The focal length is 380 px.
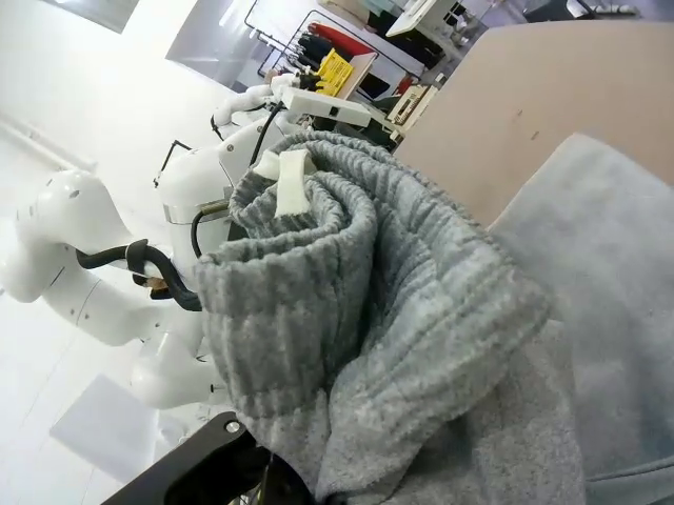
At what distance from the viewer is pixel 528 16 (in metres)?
1.48

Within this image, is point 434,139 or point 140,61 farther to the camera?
point 140,61

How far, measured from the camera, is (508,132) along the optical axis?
1.302ft

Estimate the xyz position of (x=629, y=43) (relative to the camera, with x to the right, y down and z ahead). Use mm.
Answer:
(290, -219, 252)

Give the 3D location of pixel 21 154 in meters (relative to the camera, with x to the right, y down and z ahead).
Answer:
(-3.364, -1.162, 2.940)

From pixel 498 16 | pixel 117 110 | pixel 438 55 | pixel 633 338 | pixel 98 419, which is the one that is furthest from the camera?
pixel 438 55

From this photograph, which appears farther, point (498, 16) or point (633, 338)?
point (498, 16)

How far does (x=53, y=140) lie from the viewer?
3.06m

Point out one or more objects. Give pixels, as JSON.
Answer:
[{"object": "waistband", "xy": [316, 274]}]

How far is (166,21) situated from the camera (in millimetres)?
2995

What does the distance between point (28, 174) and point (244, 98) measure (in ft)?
9.12

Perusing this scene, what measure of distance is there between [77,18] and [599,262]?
180.54 inches

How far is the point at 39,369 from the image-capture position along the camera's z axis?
218.5cm

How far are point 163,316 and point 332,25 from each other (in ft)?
12.85

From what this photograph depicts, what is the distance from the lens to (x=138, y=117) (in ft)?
10.73

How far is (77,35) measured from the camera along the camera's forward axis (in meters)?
2.76

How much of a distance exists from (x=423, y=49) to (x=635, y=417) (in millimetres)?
4381

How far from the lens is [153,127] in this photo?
3.35 meters
